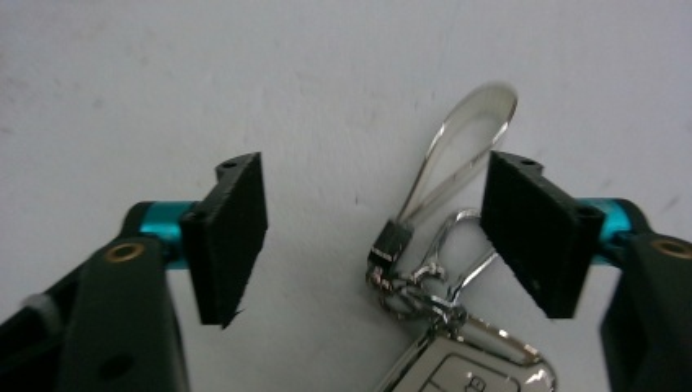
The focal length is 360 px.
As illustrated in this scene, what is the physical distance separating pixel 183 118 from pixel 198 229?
4.25 inches

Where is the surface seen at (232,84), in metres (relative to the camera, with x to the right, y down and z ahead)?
(-0.054, -0.053, 0.169)

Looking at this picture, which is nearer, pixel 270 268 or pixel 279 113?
pixel 270 268

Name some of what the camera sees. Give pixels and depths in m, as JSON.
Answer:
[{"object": "silver key fob", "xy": [467, 369], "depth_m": 0.100}]

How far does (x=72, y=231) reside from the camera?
0.452 ft

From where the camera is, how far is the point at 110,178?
5.84 inches

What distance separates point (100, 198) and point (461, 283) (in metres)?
0.144

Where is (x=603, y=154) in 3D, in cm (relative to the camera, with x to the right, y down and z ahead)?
(10.3, -1.6, 14.1)

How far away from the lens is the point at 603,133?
14.5cm

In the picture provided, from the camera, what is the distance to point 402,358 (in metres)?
0.110

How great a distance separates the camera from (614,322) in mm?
66

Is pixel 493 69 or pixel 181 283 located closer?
pixel 181 283

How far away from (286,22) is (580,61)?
14.6cm

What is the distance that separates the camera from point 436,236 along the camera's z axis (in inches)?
5.07

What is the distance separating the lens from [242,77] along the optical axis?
0.171 metres

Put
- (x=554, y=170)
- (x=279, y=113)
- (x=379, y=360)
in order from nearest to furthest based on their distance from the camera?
1. (x=379, y=360)
2. (x=554, y=170)
3. (x=279, y=113)

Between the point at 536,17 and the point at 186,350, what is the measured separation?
0.215 metres

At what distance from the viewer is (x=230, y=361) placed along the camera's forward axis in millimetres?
113
